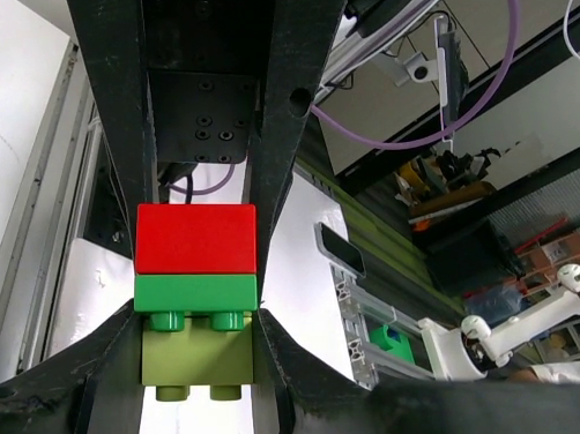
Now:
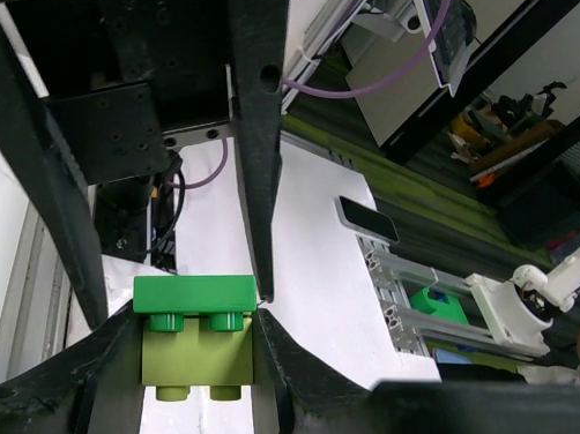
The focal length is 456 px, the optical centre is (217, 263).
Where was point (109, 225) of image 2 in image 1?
[107, 215]
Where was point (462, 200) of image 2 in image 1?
[399, 239]
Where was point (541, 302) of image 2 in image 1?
[480, 354]
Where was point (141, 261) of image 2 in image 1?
[132, 259]
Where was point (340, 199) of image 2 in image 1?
[320, 225]
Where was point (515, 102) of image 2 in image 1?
[457, 158]
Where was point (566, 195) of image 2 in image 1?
[487, 252]
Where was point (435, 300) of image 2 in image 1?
[390, 338]
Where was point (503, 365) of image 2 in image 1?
hidden
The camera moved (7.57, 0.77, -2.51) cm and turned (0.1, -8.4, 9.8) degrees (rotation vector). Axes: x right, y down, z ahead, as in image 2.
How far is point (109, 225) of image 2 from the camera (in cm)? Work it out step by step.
In image 1: (107, 215)
Lens distortion: small
With the camera's turn undone = (107, 215) rotated by (-0.1, 8.4, -9.8) degrees = (169, 230)
Disparity in x = 169 - 109 = 60 px
Pixels from centre = 169 - 217 = -48 px
Depth = (focal length * move right - pixels from centre * move ahead) / disparity = (456 * 7.57 - (-48) * (-2.51)) / 60 = (3451.92 - 120.48) / 60 = 3331.44 / 60 = 55.5 cm
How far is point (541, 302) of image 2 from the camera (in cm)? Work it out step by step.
In image 1: (480, 354)
Lens distortion: small
With the camera's turn undone = (480, 354) rotated by (-0.1, 8.4, -9.8) degrees = (592, 307)
Disparity in x = 592 - 541 = 51 px
Pixels from centre = 592 - 217 = 375 px
Depth = (focal length * move right - pixels from centre * move ahead) / disparity = (456 * 7.57 - 375 * (-2.51)) / 51 = (3451.92 - (-941.25)) / 51 = 4393.17 / 51 = 86.1 cm
